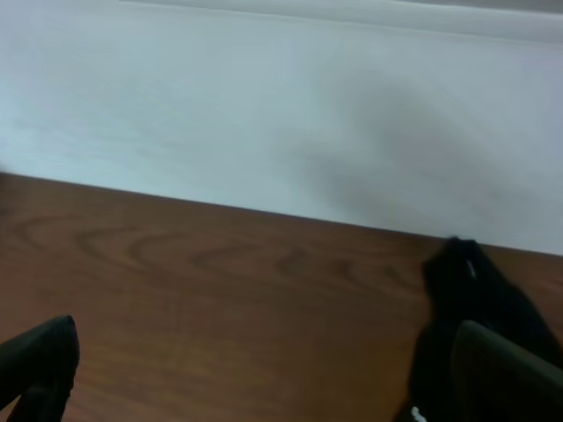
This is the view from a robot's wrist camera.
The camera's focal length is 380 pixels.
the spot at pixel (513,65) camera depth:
37cm
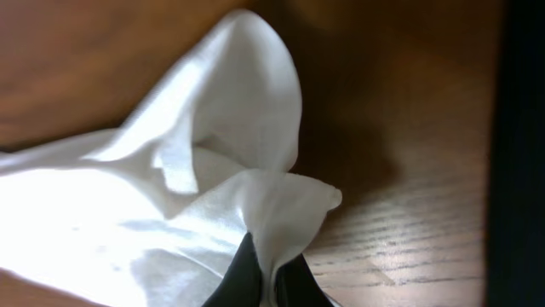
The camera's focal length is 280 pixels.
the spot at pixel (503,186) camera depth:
10cm
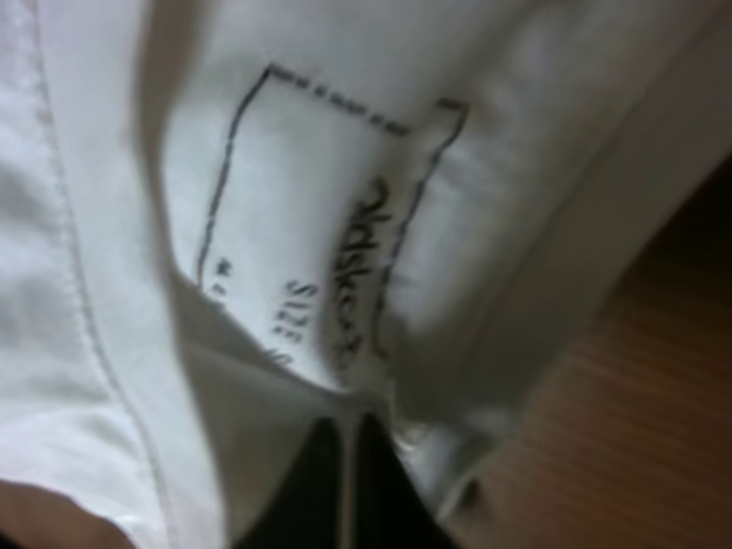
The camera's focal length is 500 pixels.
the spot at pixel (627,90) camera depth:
8cm
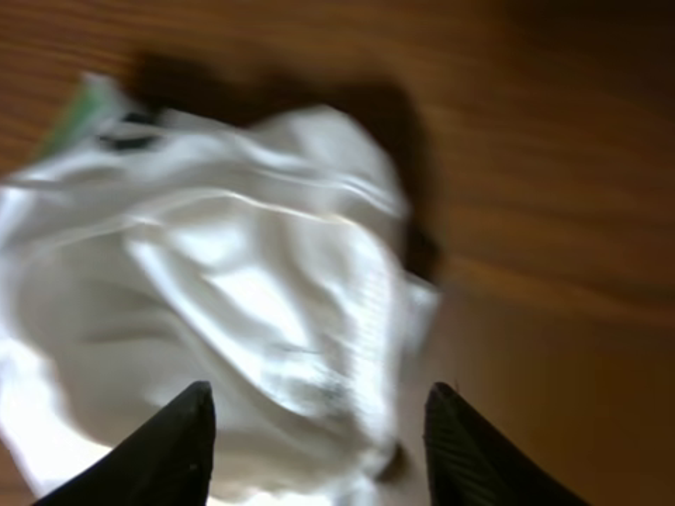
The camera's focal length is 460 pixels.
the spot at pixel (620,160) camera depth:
21cm
